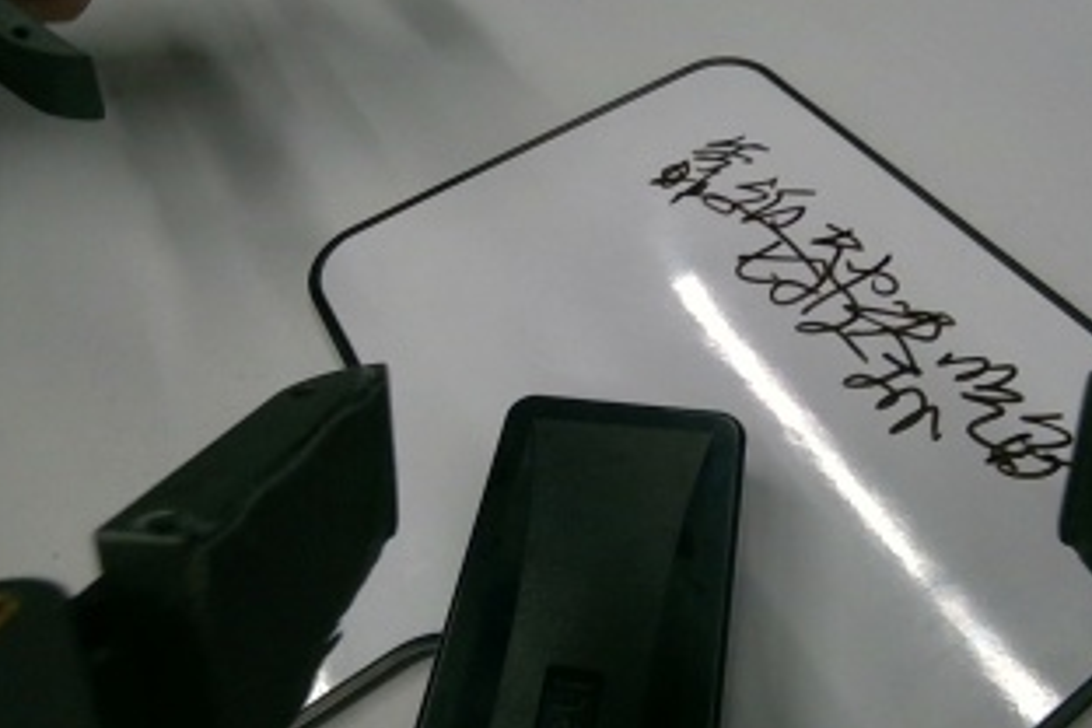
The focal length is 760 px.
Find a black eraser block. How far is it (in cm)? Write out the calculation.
Location: (603, 586)
Edge pixels: (458, 575), (730, 599)
Span in pixels = √((730 − 458)² + (599 − 575)²) = 273 px
True span ≈ 4.9 cm
Depth = focal length × true span / span in pixels = 760 × 4.9 / 273 = 13.6 cm
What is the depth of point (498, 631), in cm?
13.1
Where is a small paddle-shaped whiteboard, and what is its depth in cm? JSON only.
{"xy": [610, 267], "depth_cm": 21.3}
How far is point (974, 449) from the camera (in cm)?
17.5
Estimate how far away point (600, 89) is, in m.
0.26
